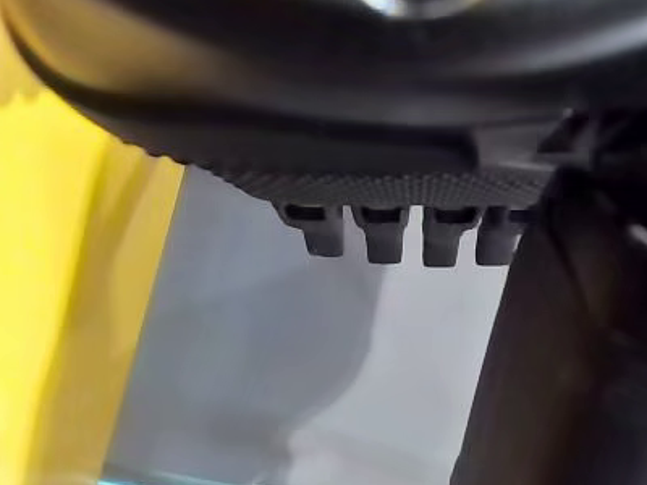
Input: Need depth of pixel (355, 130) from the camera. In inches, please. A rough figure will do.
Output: about 2 in
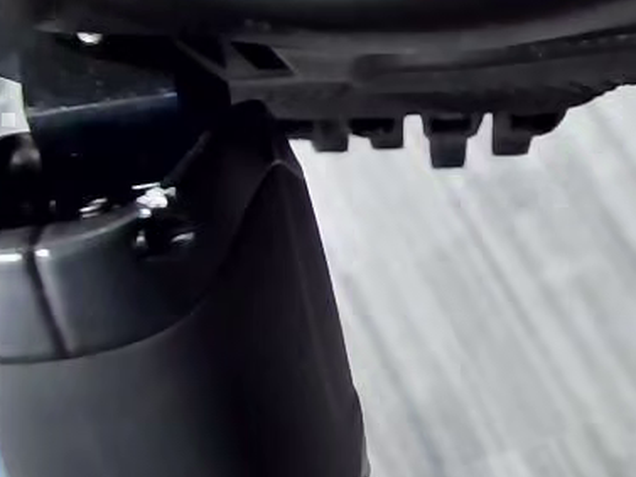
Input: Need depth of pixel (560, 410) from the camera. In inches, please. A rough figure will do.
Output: about 30 in
